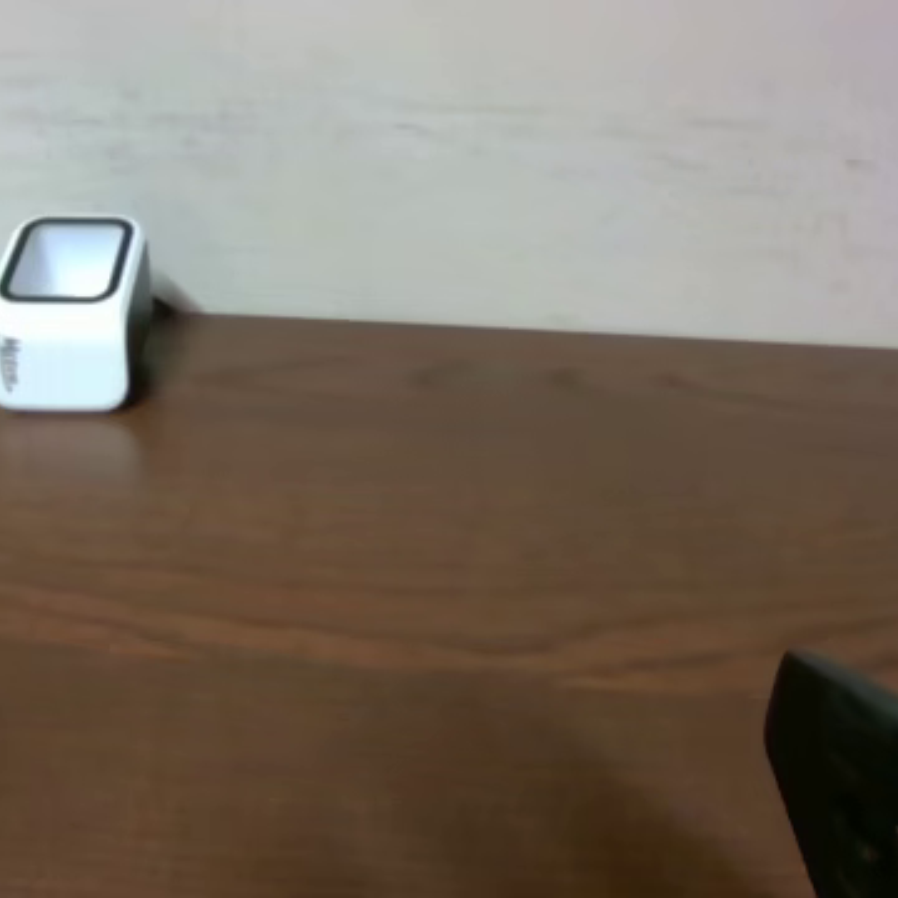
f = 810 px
### You're trying to reach the white desktop scanner at column 63, row 313. Move left or right?
left

### Could you estimate how far the white desktop scanner at column 63, row 313 is from the camera?
46.3 cm

